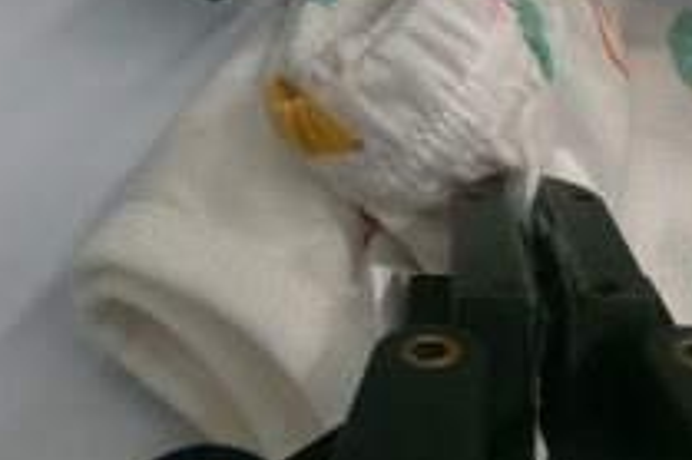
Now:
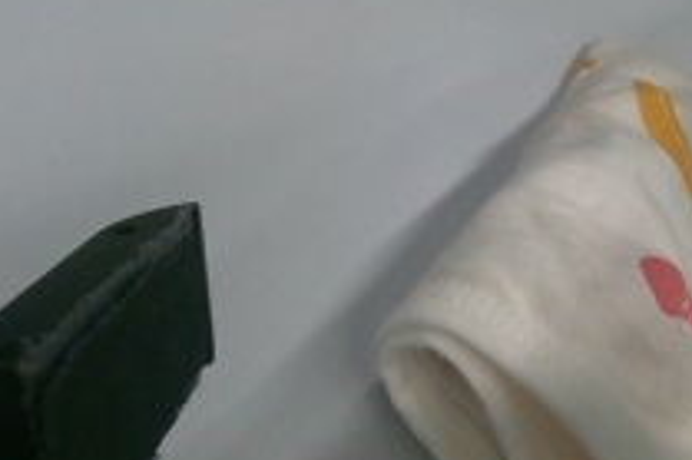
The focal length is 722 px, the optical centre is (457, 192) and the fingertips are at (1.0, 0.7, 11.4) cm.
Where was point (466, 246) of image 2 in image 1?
[146, 165]
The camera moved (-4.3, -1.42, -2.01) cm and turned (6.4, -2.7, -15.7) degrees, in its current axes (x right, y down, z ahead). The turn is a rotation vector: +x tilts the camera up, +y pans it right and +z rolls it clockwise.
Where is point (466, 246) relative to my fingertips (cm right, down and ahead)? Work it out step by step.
Match in image 1: (146, 165)
Lens distortion: small
Without the rotation = (146, 165) rotated by (-6.4, 2.7, 15.7) degrees = (194, 168)
Parallax in x = 194 - 466 = -272 px
Pixels from centre = 194 - 457 = -263 px
Depth = (focal length × move right - pixels from centre × move ahead) / parallax = (722 × (-4.3) - (-263) × (-2.01)) / (-272) = (-3104.6 - 528.63) / (-272) = -3633.23 / (-272) = 13.4 cm
Right of the camera = (x - centre x) × depth / focal length = (466 - 457) × 13.4 / 722 = 0.2 cm
Down from the camera = (y - centre y) × depth / focal length = (246 - 192) × 13.4 / 722 = 1.0 cm
Offset = (right, down, depth) - fingertips = (0.2, 1.0, 13.4) - (1.0, 0.7, 11.4) = (-0.8, 0.3, 2.0) cm
Between the fingers? no
